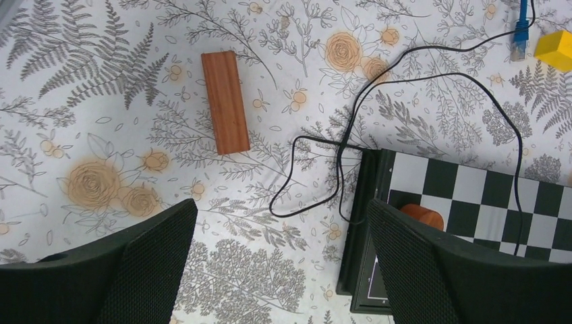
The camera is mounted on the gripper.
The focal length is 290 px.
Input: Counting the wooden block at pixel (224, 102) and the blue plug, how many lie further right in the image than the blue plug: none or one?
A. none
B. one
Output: A
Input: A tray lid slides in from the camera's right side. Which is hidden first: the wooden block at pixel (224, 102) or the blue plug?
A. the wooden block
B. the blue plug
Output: B
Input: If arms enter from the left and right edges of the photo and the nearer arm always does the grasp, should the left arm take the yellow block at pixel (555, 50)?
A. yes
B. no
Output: B
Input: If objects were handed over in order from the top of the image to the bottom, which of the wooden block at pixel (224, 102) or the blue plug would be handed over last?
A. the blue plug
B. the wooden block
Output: B
